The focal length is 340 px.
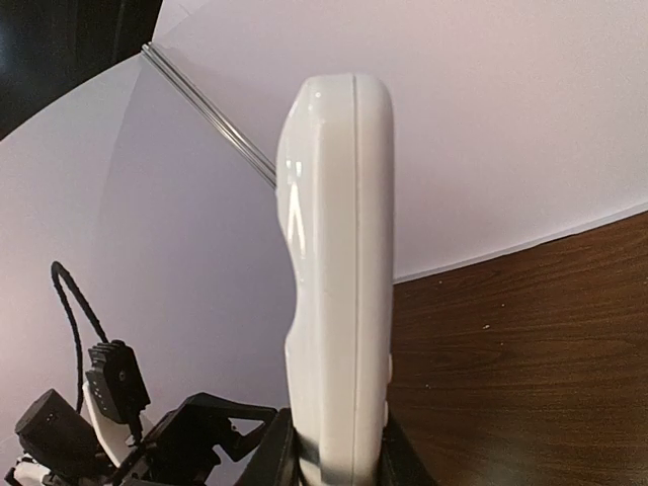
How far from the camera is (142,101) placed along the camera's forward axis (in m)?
0.73

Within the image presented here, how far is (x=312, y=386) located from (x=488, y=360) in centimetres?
50.7

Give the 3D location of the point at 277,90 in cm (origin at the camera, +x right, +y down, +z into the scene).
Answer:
(-11.2, -33.0, 70.0)

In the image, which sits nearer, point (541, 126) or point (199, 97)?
point (541, 126)

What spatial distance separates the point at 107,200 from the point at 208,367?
41.8cm

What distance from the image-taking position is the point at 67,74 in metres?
2.15

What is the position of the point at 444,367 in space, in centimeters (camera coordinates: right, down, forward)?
(19.8, 21.4, 53.6)

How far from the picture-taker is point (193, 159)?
0.78 meters

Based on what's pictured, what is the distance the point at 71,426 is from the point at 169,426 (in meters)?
0.09

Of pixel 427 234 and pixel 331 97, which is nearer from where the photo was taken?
pixel 331 97

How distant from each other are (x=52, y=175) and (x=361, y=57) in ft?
2.23

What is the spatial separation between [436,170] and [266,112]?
0.41 m

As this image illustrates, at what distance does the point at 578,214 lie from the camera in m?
0.51

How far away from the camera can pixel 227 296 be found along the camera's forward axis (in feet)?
2.42

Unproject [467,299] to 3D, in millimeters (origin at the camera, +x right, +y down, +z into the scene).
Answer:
(270, 113, 628)

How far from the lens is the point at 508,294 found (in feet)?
1.79

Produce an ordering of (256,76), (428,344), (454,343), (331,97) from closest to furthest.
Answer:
(331,97) → (454,343) → (428,344) → (256,76)

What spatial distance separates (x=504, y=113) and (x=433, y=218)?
288 millimetres

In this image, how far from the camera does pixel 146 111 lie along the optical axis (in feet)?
2.38

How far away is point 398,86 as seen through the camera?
21.97 inches

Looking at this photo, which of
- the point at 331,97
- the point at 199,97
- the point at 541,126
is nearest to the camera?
the point at 331,97

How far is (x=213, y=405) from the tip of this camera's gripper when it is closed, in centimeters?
18.4

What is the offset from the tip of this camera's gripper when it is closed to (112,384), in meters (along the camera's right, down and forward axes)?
(-0.143, 0.039, 0.089)

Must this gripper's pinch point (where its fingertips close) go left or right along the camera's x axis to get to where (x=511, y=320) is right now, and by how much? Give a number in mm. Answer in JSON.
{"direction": "right", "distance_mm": 296}

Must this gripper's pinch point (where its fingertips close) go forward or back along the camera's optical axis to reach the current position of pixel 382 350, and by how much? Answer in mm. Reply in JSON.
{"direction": "back", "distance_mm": 34}

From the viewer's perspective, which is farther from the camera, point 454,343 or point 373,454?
point 454,343

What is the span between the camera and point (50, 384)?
0.47 metres
